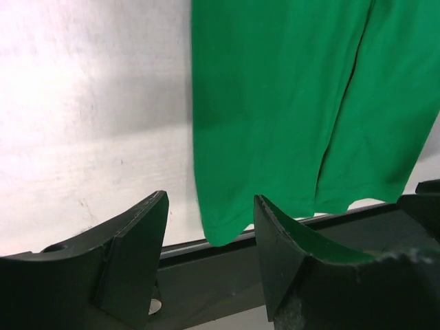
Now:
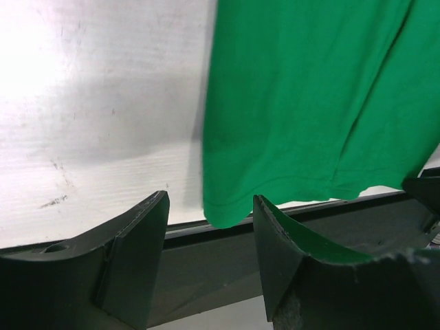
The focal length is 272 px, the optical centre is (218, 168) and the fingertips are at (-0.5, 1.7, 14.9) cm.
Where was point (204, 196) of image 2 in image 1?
[202, 219]
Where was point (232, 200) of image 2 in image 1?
[225, 221]
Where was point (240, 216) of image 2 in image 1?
[234, 234]
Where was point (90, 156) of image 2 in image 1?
[107, 195]
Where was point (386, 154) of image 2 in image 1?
[366, 171]
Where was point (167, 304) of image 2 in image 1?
[184, 311]
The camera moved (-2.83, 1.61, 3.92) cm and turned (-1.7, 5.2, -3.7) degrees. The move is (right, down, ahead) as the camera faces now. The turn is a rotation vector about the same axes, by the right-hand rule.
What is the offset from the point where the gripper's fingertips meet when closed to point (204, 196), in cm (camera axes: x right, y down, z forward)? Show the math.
In image 1: (202, 219)
Lens distortion: small
With the camera's turn undone = (202, 219) rotated by (1.7, -5.2, 3.7) degrees = (174, 209)
Disparity in x = 174 - 204 = -30 px
Pixels from centre = 174 - 218 = -44 px
Depth = (focal length * move right - pixels from centre * move ahead) / disparity = (272 * (-2.83) - (-44) * 3.92) / (-30) = (-769.76 - (-172.48)) / (-30) = -597.28 / (-30) = 19.9 cm
Right of the camera = (x - centre x) * depth / focal length = (204 - 218) * 19.9 / 272 = -1.0 cm
Down from the camera = (y - centre y) * depth / focal length = (196 - 168) * 19.9 / 272 = 2.0 cm
Offset = (right, down, depth) - fingertips = (-1.0, 2.0, 19.9) - (-0.5, 1.7, 14.9) = (-0.5, 0.3, 5.0) cm
Would the fingertips close on that exact spot? no
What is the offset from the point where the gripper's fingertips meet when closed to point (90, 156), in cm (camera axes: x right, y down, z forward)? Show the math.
In image 1: (107, 195)
Lens distortion: small
With the camera's turn undone = (107, 195) rotated by (1.7, -5.2, 3.7) degrees = (76, 180)
Disparity in y = 180 - 156 = 24 px
Pixels from centre = 180 - 168 = 12 px
Depth = (focal length * move down - pixels from centre * move ahead) / disparity = (272 * 1.61 - 12 * 3.92) / 24 = (437.92 - 47.04) / 24 = 390.88 / 24 = 16.3 cm
Right of the camera = (x - centre x) * depth / focal length = (90 - 218) * 16.3 / 272 = -7.7 cm
Down from the camera = (y - centre y) * depth / focal length = (156 - 168) * 16.3 / 272 = -0.7 cm
Offset = (right, down, depth) - fingertips = (-7.7, -0.7, 16.3) - (-0.5, 1.7, 14.9) = (-7.2, -2.4, 1.4) cm
Would the fingertips close on that exact spot? no
